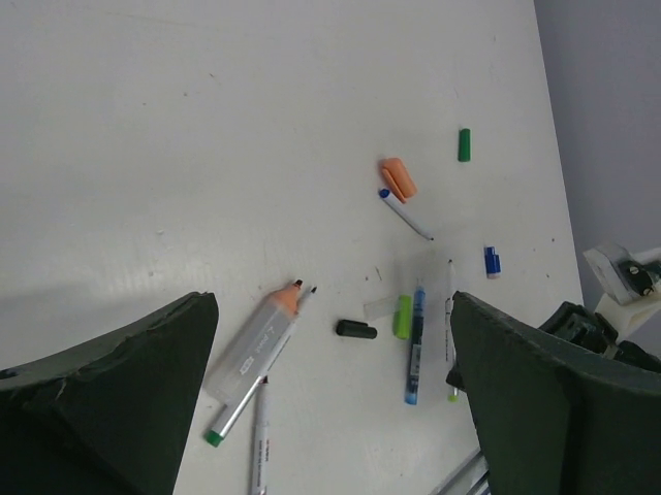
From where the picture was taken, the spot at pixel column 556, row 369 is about 78 mm away.
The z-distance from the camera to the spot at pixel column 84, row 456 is 73 mm.
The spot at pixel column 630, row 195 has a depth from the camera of 662 mm.
